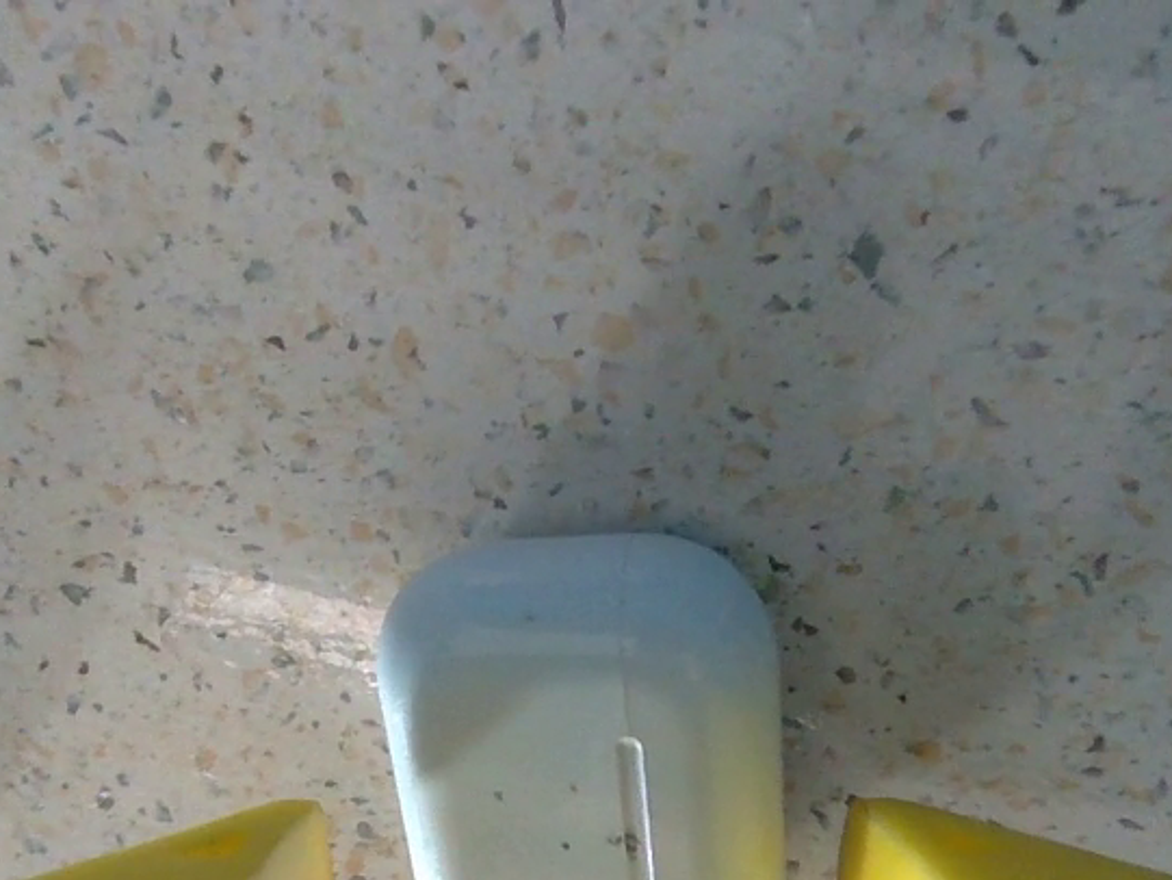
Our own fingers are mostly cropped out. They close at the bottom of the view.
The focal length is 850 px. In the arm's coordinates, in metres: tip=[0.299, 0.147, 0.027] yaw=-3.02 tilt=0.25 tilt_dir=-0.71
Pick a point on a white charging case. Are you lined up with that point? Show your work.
White charging case: pixel (588, 768)
Where the gripper would land: (583, 844)
Gap right in the image ≈ 0.001 m
Gap up in the image ≈ 0.012 m
Image right, in the arm's axes = (cos(yaw), sin(yaw)) = (cos(-3.02), sin(-3.02)) = (-0.993, -0.121)
Image up, in the arm's axes = (-sin(yaw), cos(yaw)) = (0.121, -0.993)
Move = gap right × image right + gap up × image up = 0.001 × (-0.993, -0.121) + 0.012 × (0.121, -0.993) = (0.000, -0.012) m
New position = tip + move = (0.299, 0.147) + (0.000, -0.012) = (0.299, 0.135) m
Length of the move = √(0.000² + (-0.012)²) = 0.012 m
Lined up (within 0.02 m)? 0.012 < 0.02, so yes
